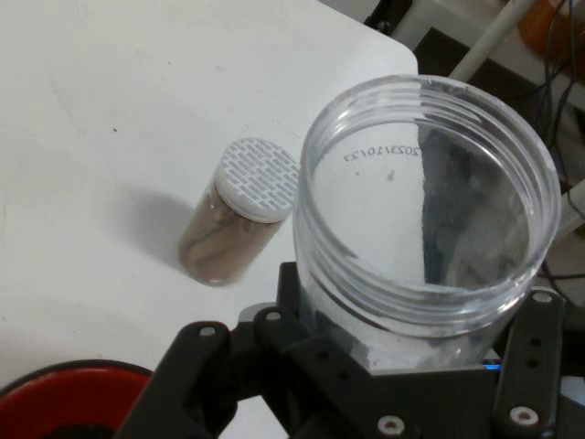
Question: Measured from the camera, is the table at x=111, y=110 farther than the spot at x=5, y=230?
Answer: yes

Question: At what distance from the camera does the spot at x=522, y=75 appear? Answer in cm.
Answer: Somewhere near 122.9 cm.

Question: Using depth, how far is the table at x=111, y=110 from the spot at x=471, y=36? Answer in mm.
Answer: Best guess: 896 mm.

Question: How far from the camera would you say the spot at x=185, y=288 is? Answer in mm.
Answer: Close to 449 mm.

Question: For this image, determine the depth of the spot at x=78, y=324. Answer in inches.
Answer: Its depth is about 15.7 in.

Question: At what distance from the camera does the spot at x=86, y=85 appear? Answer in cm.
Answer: It's about 51.8 cm away.

